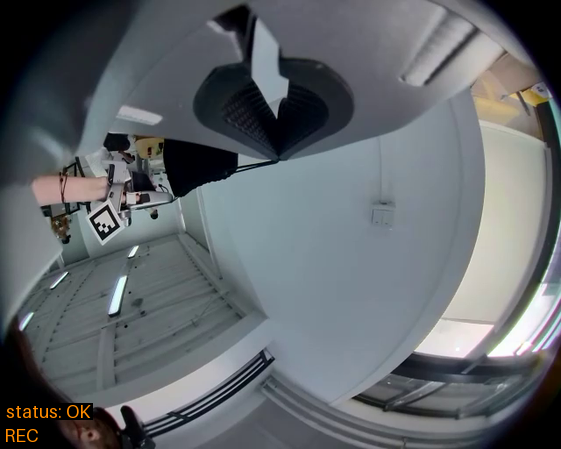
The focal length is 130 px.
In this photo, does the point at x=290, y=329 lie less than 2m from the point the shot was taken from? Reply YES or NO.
YES
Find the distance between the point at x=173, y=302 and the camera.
1.69m
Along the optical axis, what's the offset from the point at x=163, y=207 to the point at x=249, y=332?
-2.74m
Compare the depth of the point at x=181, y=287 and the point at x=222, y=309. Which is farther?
the point at x=181, y=287
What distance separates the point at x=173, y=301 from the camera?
1.72m
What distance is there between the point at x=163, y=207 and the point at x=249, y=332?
5.14m
